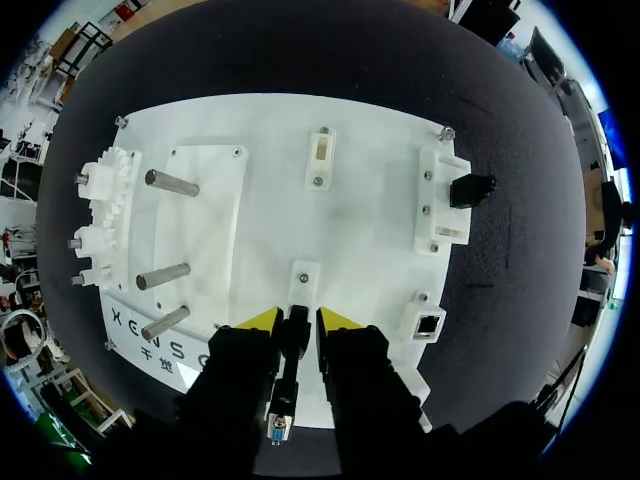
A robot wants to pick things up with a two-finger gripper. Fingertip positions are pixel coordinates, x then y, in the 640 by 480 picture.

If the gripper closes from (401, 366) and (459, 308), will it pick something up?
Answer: No

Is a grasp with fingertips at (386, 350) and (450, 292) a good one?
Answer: Yes

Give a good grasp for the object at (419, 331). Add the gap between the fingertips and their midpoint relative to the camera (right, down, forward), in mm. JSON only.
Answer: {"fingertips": [[384, 318], [446, 321]], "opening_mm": 50, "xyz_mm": [71, 57, 116]}

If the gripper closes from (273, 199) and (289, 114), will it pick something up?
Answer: No

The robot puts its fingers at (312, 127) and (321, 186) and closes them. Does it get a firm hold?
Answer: Yes

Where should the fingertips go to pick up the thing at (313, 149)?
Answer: [[289, 152], [351, 159]]

